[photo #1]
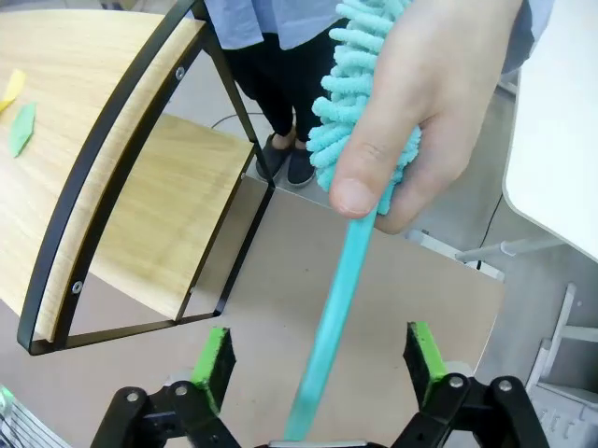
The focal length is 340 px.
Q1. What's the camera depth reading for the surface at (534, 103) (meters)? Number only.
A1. 0.448

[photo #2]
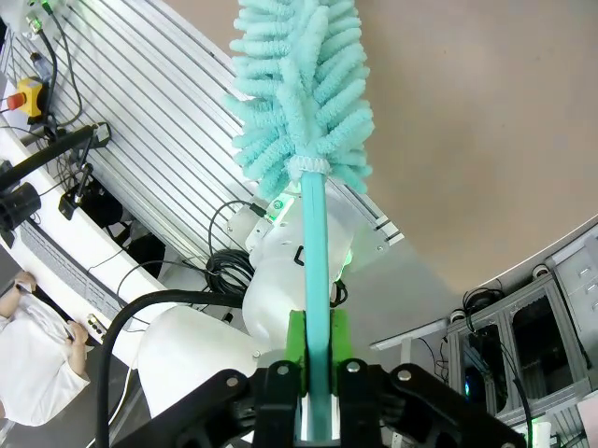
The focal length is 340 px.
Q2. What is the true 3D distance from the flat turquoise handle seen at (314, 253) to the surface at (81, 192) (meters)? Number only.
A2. 0.613

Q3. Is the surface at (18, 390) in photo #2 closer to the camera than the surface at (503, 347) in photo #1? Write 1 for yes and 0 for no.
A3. 1

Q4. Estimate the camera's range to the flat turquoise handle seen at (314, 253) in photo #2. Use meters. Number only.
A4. 0.125

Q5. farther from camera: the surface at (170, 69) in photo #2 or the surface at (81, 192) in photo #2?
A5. surface at (81, 192) in photo #2

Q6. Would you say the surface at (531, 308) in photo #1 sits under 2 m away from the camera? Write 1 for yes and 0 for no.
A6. 1

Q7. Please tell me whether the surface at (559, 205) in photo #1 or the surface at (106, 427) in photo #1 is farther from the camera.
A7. surface at (559, 205) in photo #1

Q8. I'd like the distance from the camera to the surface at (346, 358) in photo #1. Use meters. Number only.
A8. 0.443

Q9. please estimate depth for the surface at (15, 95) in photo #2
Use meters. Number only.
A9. 0.483

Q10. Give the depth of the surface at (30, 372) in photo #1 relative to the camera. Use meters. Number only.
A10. 0.534

